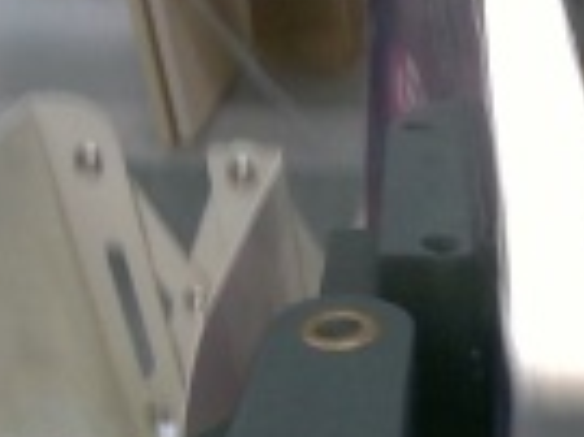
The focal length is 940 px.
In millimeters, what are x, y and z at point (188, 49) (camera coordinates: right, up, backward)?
(-181, 305, -1709)

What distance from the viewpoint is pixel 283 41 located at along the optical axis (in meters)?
1.962

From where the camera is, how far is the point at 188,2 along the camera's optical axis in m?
1.662

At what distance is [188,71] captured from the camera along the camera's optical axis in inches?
67.94

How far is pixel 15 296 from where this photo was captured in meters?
0.286

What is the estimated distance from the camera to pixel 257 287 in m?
0.261

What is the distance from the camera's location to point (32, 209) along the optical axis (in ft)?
0.949

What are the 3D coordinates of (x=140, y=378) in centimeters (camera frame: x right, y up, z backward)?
(-5.1, -5.5, -34.8)

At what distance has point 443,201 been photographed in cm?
8.4

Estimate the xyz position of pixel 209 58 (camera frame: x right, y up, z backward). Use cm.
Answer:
(-14.9, 30.3, -178.9)

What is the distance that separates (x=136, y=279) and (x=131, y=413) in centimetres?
6.5

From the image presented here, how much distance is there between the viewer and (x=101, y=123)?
0.284 m

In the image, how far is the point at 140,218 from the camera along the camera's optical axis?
0.304m
